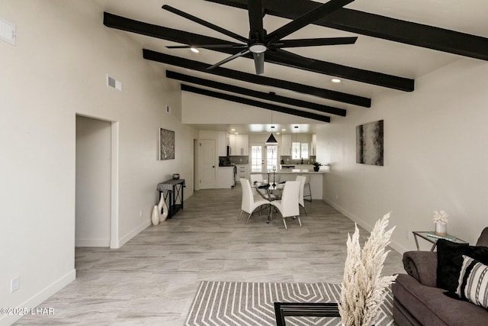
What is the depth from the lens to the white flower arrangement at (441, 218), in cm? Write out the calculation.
Edges: (433, 217), (448, 217)
Real span across the view ≈ 15.9 cm
Span in pixels = 448 - 433 = 15 px
Focal length ≈ 250 px
Distance = focal length * real span / span in pixels = 250 * 15.9 / 15 = 265.0 cm
